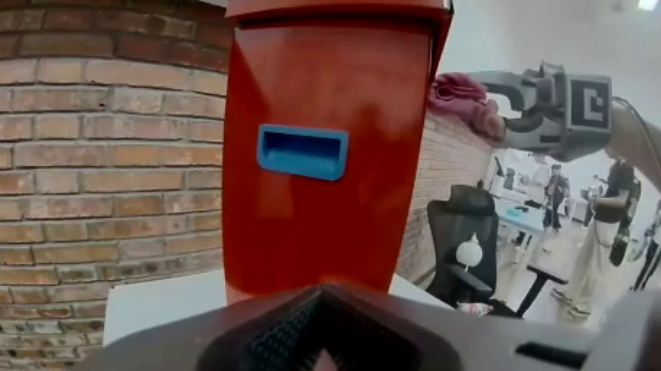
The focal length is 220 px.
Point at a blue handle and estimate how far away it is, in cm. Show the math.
Pixel: (302, 149)
Endpoints: (300, 174), (304, 127)
Span in the image = √((304 − 300)² + (174 − 127)²) = 47 px
Real span ≈ 3.7 cm
Distance from the camera = focal length × real span / span in the image = 220 × 3.7 / 47 = 17.3 cm
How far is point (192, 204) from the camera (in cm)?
50.8
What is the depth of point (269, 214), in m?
0.19
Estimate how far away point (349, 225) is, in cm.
16.1
